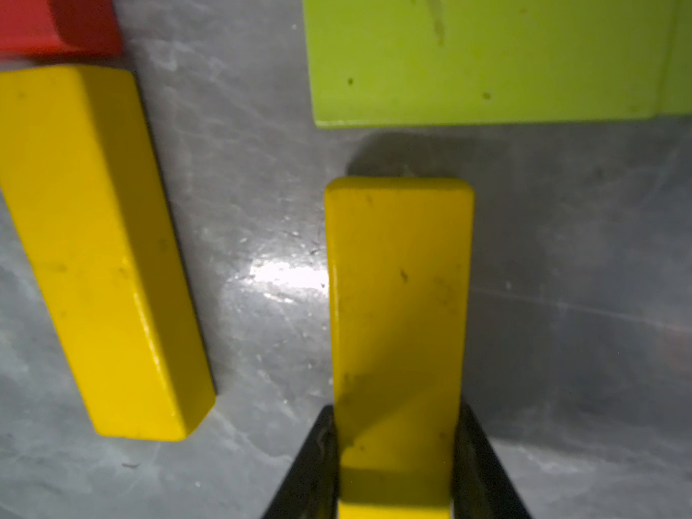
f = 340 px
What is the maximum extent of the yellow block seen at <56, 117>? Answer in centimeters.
8.9 cm.
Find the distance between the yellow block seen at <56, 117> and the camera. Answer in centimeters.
7.1 cm.
